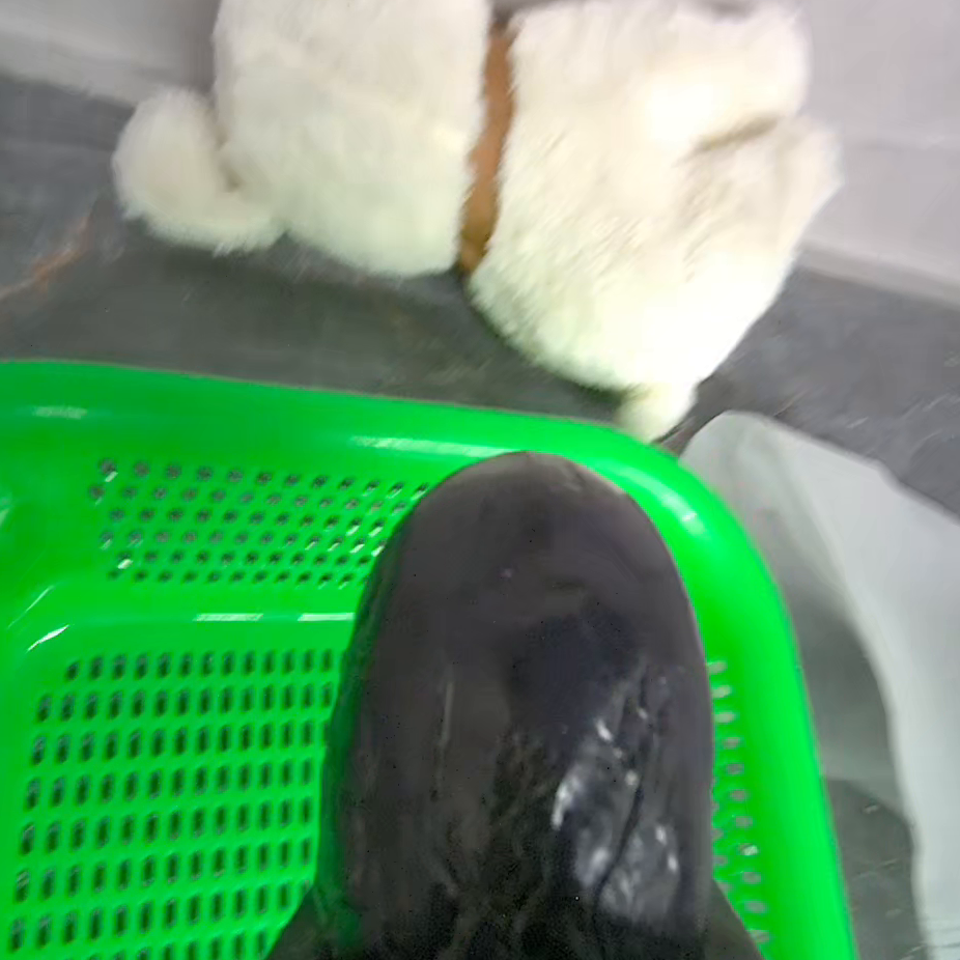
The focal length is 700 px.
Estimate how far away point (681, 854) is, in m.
0.073
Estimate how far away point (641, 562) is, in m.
0.082
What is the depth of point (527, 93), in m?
0.257
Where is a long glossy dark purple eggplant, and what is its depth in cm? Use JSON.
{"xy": [515, 836], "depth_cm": 6.7}
